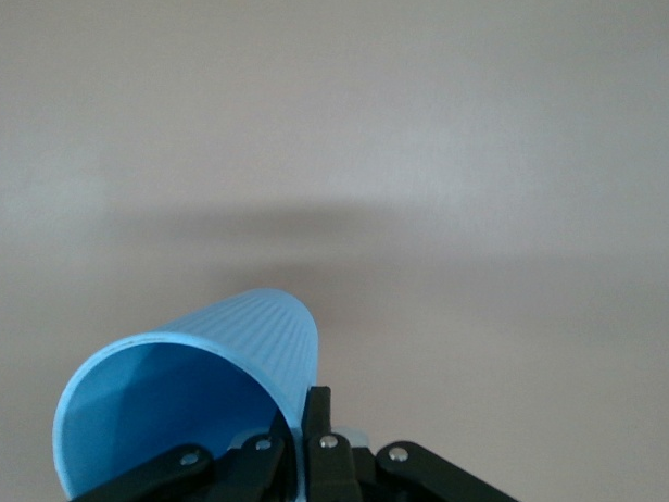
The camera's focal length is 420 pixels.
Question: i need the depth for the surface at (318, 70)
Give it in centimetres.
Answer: 37.8 centimetres.

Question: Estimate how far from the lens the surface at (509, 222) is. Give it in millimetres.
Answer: 385 millimetres.

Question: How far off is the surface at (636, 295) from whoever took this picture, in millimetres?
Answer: 385 millimetres.

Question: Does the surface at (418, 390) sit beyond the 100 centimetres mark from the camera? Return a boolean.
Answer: False

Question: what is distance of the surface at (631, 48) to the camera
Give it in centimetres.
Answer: 35.9 centimetres.

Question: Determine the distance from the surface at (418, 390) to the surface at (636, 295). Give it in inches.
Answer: 8.7 inches.

